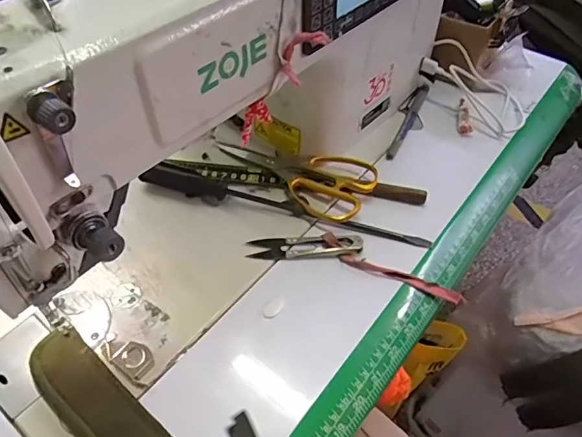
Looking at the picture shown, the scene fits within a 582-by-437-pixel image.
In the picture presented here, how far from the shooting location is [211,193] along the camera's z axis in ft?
1.525

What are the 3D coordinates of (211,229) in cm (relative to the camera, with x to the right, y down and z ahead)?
(-7.3, 1.0, 44.0)

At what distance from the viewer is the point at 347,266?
413mm

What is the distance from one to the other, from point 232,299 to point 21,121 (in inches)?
8.62

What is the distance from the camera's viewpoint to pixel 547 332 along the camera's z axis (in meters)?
0.676

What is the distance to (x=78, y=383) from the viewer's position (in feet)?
1.109

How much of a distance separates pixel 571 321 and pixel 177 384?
1.881ft

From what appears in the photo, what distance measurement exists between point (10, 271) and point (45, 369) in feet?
0.341

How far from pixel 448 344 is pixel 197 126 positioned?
1.815 feet

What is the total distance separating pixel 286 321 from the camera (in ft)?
1.246

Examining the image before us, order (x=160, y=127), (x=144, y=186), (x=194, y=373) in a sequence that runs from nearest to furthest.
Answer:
1. (x=160, y=127)
2. (x=194, y=373)
3. (x=144, y=186)

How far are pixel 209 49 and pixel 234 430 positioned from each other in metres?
0.213

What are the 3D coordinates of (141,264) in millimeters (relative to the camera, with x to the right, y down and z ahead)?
(-130, 40, 416)

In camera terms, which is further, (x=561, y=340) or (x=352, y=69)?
(x=561, y=340)

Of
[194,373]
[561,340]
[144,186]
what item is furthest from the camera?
[561,340]

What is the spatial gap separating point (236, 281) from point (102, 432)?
5.84 inches

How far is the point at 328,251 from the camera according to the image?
0.423m

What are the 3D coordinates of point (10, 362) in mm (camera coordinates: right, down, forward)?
(-211, 108, 358)

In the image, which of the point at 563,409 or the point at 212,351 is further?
the point at 563,409

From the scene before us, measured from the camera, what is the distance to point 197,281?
1.335 ft

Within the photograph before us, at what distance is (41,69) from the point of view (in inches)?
8.72

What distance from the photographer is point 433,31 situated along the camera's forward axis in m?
0.538
